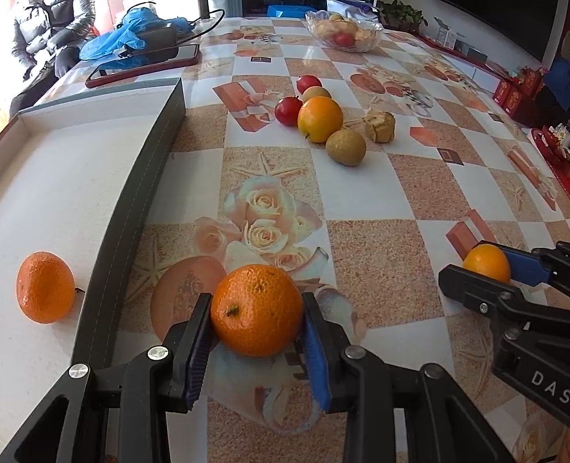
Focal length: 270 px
Tell me the distance from the camera to the point at [363, 125]. I need it in inches.
8.5 inches
Where along the depth axis is the point at [232, 113], counting from the camera in inches?
8.5 inches
Tell me: the point at [119, 273] or the point at [80, 117], which is nearer the camera?
the point at [119, 273]
the point at [371, 138] vs the point at [36, 295], which is further away
the point at [371, 138]
How distant is the point at [232, 113] from the point at [36, 295] in inches?
7.8 inches
So how far away from us is the point at [323, 434] in this picture in inches?
3.7 inches
Estimate the true distance between the point at [323, 434] and the point at [363, 125]. I need it in inches.
8.8 inches
Measure the point at [371, 138] to the point at [119, 273], straight line. I need it in inches.
8.1 inches
